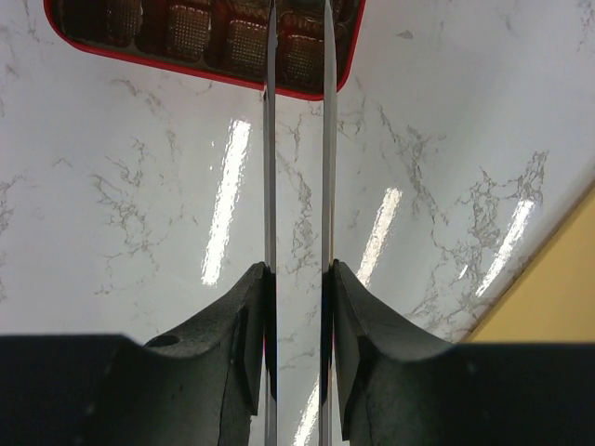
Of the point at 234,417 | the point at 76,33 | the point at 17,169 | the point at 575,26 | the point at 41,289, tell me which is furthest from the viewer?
the point at 41,289

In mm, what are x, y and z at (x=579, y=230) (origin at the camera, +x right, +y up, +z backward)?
(243, -6, -317)

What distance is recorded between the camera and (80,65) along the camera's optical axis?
27.3cm

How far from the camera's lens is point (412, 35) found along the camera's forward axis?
0.269 m

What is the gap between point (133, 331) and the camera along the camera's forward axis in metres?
0.353

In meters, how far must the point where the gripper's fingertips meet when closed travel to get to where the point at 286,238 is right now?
0.174

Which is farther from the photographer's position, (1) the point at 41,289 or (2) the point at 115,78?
(1) the point at 41,289

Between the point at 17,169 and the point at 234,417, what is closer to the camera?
the point at 234,417

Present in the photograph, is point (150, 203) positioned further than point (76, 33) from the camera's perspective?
Yes

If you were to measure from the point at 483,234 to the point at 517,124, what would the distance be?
0.096 meters

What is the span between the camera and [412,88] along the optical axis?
282 mm

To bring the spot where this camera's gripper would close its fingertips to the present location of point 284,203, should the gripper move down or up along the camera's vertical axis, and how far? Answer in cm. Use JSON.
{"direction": "up", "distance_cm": 3.7}

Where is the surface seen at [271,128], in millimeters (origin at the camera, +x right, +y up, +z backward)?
(-24, 75, -286)

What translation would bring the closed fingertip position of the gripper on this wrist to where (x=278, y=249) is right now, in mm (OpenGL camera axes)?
(-20, -4, -177)

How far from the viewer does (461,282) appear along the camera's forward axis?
13.36 inches

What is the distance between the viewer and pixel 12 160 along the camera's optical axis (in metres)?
0.296

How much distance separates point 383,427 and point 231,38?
0.886 feet

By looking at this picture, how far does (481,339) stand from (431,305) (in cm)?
6.4

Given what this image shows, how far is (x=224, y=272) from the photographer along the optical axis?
0.333m

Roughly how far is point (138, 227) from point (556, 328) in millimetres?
407

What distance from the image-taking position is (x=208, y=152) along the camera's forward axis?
0.296 metres

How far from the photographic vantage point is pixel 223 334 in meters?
0.077

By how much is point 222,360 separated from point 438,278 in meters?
0.309

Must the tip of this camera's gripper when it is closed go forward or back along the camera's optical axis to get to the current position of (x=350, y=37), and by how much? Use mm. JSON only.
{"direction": "forward", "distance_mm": 68}

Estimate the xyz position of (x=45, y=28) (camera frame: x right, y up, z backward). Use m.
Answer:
(-0.189, 0.144, -0.264)

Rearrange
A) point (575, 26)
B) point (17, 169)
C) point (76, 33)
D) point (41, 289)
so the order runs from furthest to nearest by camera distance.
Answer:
point (41, 289) → point (17, 169) → point (575, 26) → point (76, 33)

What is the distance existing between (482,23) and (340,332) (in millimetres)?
269
